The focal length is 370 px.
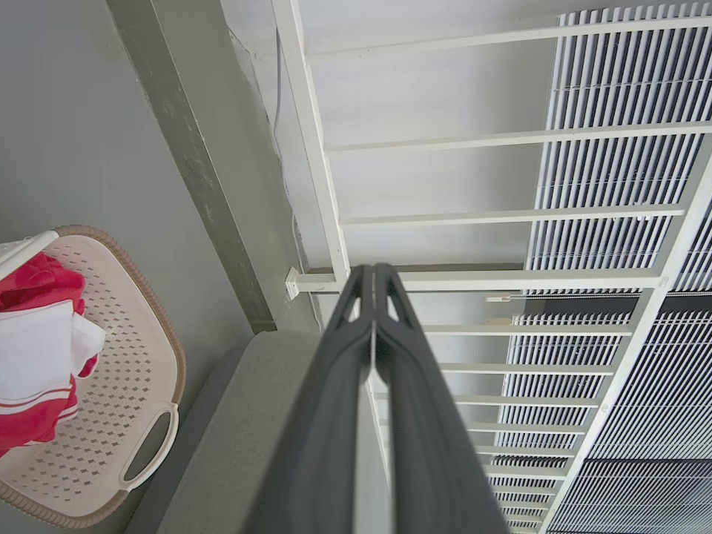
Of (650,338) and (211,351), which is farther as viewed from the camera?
(650,338)

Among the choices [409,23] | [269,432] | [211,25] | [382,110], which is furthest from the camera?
[382,110]

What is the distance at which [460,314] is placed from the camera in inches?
48.13

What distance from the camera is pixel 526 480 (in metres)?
1.509

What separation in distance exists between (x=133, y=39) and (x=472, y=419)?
151.2cm

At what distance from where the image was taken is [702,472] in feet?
4.605

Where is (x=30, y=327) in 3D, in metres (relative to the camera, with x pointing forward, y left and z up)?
(0.365, 0.338, -0.063)

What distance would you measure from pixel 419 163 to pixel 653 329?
868mm

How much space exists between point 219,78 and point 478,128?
0.646 meters

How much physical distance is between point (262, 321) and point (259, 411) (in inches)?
14.31

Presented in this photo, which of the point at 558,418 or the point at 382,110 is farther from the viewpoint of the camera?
the point at 558,418

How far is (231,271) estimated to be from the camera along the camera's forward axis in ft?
2.817

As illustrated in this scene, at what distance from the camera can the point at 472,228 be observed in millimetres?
1107

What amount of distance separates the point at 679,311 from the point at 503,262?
519mm

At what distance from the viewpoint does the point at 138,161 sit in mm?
601

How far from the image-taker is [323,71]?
903mm

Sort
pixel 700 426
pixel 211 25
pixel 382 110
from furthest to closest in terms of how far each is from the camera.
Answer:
1. pixel 700 426
2. pixel 382 110
3. pixel 211 25

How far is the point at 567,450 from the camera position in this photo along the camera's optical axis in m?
1.357

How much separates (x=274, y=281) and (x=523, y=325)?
747 mm

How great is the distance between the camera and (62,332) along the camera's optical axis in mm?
399

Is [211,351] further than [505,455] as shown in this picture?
No

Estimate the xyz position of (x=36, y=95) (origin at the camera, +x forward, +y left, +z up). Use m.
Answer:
(0.435, 0.407, 0.218)

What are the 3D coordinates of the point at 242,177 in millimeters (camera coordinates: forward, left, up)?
(802, 255, 201)
